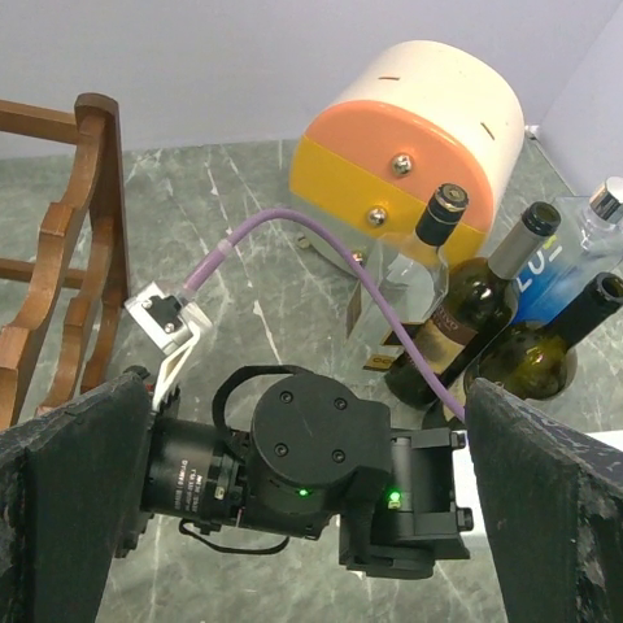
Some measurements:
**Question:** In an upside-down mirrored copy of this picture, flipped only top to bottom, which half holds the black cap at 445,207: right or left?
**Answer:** right

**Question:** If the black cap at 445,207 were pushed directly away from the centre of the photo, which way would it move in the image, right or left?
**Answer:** right

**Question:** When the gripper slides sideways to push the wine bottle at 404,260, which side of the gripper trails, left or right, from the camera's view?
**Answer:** left

